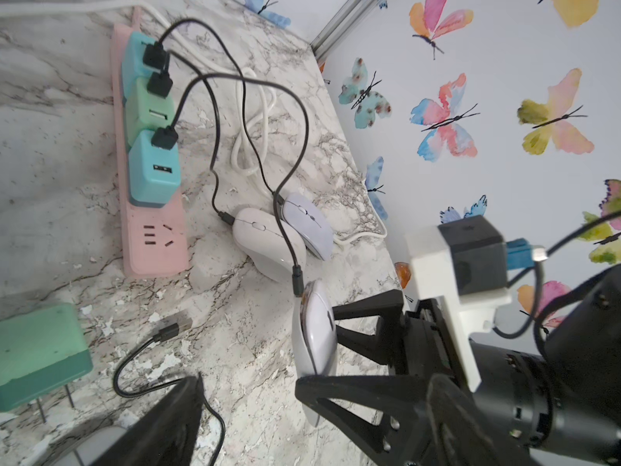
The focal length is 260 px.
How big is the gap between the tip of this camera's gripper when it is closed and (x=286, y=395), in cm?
23.1

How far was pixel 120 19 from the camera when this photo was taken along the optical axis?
28.2 centimetres

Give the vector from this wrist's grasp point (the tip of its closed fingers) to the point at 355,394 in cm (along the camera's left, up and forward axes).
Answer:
(-2.5, -3.1, 4.8)

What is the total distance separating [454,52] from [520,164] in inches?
9.28

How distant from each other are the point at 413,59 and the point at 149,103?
547mm

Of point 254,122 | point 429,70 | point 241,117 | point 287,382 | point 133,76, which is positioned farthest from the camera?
point 429,70

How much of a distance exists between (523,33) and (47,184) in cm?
67.2

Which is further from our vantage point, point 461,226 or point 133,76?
point 133,76

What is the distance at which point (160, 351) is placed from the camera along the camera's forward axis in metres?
0.220

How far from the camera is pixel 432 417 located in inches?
3.56

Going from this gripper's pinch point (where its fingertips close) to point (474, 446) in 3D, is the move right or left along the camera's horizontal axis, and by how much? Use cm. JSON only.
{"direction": "right", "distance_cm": 4.3}

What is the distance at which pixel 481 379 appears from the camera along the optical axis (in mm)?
148

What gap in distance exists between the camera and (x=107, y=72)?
0.837 feet

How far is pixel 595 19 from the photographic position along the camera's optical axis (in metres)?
0.394

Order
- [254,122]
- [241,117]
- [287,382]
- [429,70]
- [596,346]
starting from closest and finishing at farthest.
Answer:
[596,346] → [287,382] → [241,117] → [254,122] → [429,70]

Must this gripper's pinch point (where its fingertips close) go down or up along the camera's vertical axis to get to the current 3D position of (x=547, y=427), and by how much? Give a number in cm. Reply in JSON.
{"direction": "down", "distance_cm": 4.9}

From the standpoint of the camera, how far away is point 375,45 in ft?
1.947

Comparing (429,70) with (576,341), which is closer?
(576,341)

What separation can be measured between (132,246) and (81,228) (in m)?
0.043

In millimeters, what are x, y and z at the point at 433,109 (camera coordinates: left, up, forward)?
(-255, 239, 545)

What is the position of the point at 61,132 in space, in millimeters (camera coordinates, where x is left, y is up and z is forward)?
(203, 77, 215)

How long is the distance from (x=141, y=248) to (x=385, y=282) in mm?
442

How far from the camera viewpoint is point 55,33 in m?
0.233

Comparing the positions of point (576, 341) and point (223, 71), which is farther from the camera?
point (223, 71)

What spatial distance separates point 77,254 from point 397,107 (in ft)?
1.984

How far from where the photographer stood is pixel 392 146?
60.9 cm

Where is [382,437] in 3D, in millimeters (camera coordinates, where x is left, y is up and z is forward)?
(-39, -105, 142)
